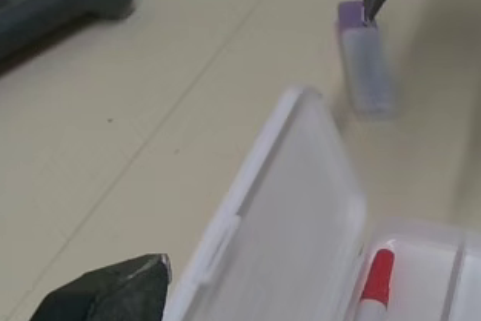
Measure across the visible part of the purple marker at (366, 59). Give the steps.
Actual span ≈ 2.8 cm
Edge pixels: (344, 65), (384, 56)
Span in pixels = √((384 − 344)² + (65 − 56)²) = 41 px
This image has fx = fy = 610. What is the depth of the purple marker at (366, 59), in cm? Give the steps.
Distance = focal length × actual span ÷ span in pixels = 610 × 2.8 ÷ 41 = 41.7 cm
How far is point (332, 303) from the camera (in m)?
0.274
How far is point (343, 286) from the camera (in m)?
0.281
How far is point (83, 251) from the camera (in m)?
0.321
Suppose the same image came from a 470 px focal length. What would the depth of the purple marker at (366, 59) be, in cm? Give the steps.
Distance = focal length × actual span ÷ span in pixels = 470 × 2.8 ÷ 41 = 32.1 cm
